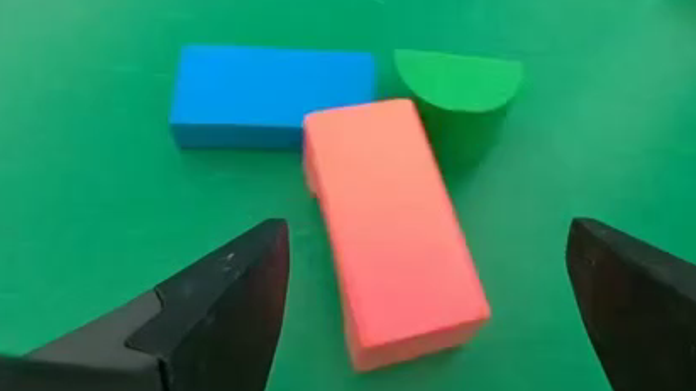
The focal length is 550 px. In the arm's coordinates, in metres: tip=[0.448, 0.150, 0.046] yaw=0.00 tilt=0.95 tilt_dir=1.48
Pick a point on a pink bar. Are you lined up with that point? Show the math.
Pink bar: at (392, 227)
Going straight down, the gripper lands at: (411, 283)
Error right in the image: about -0.004 m
Error up in the image: about 0.014 m
Image right, in the arm's axes = (cos(yaw), sin(yaw)) = (cos(0.00), sin(0.00)) = (1.000, 0.000)
Image up, in the arm's axes = (-sin(yaw), cos(yaw)) = (0.000, 1.000)
Move = error right * image right + error up * image up = -0.004 * (1.000, 0.000) + 0.014 * (0.000, 1.000) = (-0.004, 0.014) m
Goal = tip + move = (0.448, 0.150) + (-0.004, 0.014) = (0.444, 0.164) m
Distance to move = sqrt((-0.004)^2 + 0.014^2) = 0.015 m
Lined up (within 0.02 m)? 0.015 < 0.02, so yes
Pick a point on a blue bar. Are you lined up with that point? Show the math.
Blue bar: at (266, 95)
Going straight down, the gripper lands at: (411, 283)
Error right in the image: about -0.040 m
Error up in the image: about 0.063 m
Image right, in the arm's axes = (cos(yaw), sin(yaw)) = (cos(0.00), sin(0.00)) = (1.000, 0.000)
Image up, in the arm's axes = (-sin(yaw), cos(yaw)) = (0.000, 1.000)
Move = error right * image right + error up * image up = -0.040 * (1.000, 0.000) + 0.063 * (0.000, 1.000) = (-0.040, 0.063) m
Goal = tip + move = (0.448, 0.150) + (-0.040, 0.063) = (0.408, 0.213) m
Distance to move = sqrt((-0.040)^2 + 0.063^2) = 0.075 m
Lined up (within 0.02 m)? 0.075 >= 0.02, so no
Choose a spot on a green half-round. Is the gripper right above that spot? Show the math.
Green half-round: at (459, 87)
Going straight down, the gripper lands at: (411, 283)
Error right in the image: about 0.015 m
Error up in the image: about 0.058 m
Image right, in the arm's axes = (cos(yaw), sin(yaw)) = (cos(0.00), sin(0.00)) = (1.000, 0.000)
Image up, in the arm's axes = (-sin(yaw), cos(yaw)) = (0.000, 1.000)
Move = error right * image right + error up * image up = 0.015 * (1.000, 0.000) + 0.058 * (0.000, 1.000) = (0.015, 0.058) m
Goal = tip + move = (0.448, 0.150) + (0.015, 0.058) = (0.463, 0.208) m
Distance to move = sqrt(0.015^2 + 0.058^2) = 0.060 m
Lined up (within 0.02 m)? 0.060 >= 0.02, so no
